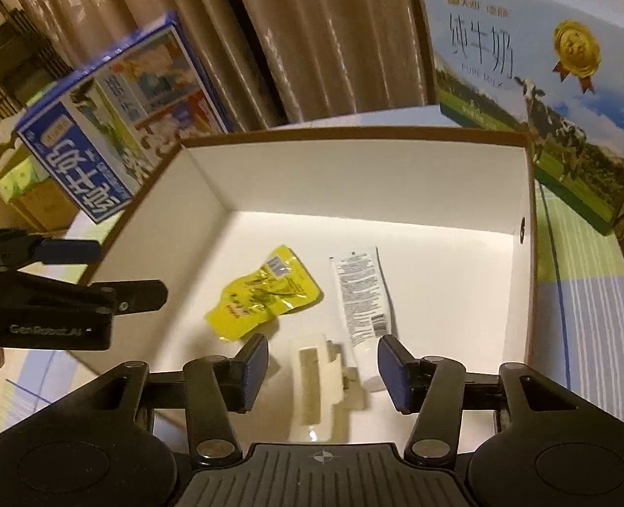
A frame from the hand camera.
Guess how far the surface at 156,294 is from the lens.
20.8 cm

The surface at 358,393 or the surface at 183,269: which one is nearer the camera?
the surface at 358,393

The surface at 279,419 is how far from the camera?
27.5 cm

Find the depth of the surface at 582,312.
24.3 cm

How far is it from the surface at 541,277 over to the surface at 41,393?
59.6 cm

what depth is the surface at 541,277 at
27.6 cm

